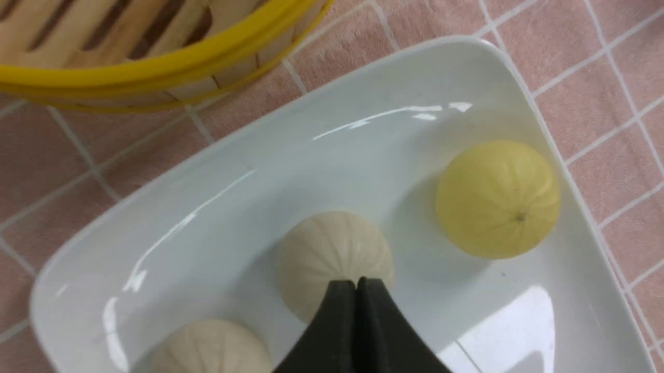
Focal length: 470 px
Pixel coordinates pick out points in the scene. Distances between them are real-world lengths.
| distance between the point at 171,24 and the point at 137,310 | 122mm |
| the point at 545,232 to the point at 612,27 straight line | 121mm |
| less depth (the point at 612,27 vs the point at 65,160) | the point at 65,160 |
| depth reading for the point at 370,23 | 218mm |
